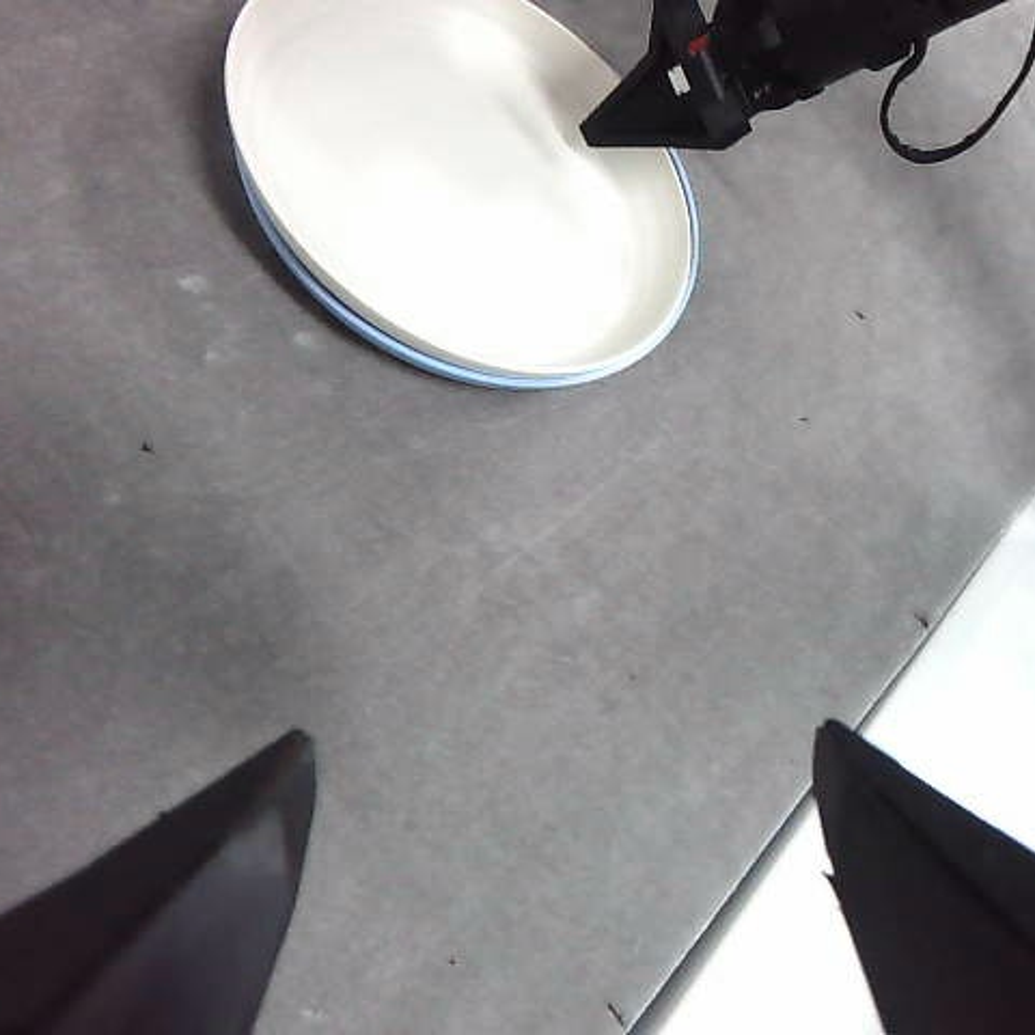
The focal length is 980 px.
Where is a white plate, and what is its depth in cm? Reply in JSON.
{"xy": [443, 173], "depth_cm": 42.7}
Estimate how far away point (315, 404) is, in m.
0.365
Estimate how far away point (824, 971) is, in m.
0.363
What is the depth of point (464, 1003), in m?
0.311
